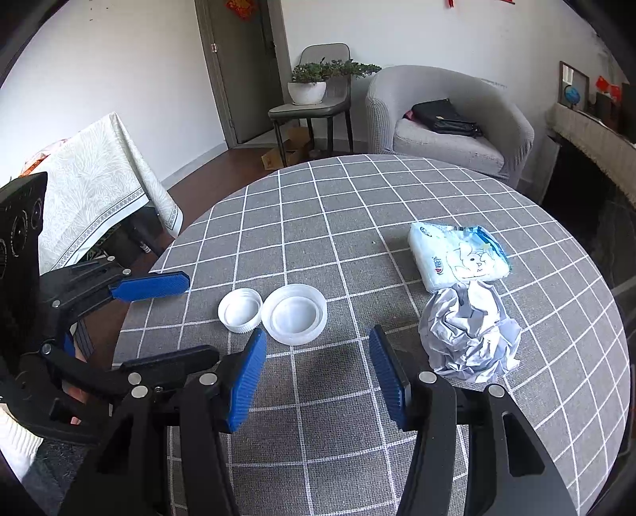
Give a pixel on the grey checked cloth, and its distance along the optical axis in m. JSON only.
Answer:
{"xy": [358, 191], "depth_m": 0.248}

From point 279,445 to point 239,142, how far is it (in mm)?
2561

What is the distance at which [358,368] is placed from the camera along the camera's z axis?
12.5 cm

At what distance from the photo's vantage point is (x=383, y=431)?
0.099 metres

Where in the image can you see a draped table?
(99,183)

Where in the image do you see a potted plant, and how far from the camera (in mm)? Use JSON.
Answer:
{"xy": [314, 87], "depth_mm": 1065}

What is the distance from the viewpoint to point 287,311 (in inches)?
5.84

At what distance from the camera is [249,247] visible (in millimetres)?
205

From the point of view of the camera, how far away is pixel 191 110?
1.576m

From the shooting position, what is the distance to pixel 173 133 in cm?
152.9

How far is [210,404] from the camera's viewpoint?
0.064 meters

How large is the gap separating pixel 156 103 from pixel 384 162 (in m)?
2.010

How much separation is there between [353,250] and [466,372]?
12.2 centimetres

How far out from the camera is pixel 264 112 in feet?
7.278

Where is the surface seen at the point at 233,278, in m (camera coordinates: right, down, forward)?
(-0.065, 0.008, 0.182)

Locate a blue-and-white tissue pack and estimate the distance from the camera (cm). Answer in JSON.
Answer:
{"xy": [457, 258], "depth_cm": 14.6}

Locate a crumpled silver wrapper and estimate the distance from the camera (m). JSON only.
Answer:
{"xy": [469, 334], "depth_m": 0.093}

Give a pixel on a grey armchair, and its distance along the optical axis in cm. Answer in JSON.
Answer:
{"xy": [449, 119], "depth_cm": 83.4}

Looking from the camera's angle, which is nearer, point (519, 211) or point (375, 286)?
point (375, 286)

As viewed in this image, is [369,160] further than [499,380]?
Yes

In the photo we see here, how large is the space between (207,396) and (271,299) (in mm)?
87

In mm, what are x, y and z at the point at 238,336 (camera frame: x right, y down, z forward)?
(-51, 44, 147)

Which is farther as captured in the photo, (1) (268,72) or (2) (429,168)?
(1) (268,72)
